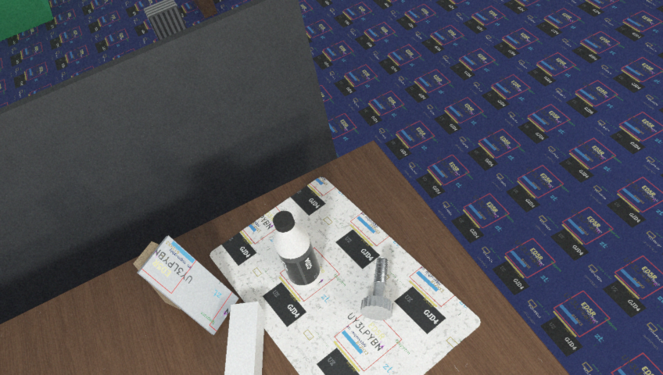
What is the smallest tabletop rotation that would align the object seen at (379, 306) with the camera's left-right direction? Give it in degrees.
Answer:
81
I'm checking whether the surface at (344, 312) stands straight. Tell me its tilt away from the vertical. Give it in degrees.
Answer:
90
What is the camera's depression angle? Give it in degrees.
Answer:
49
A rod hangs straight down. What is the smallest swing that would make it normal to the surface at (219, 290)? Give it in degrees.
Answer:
58
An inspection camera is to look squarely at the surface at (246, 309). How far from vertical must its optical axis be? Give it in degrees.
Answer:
0
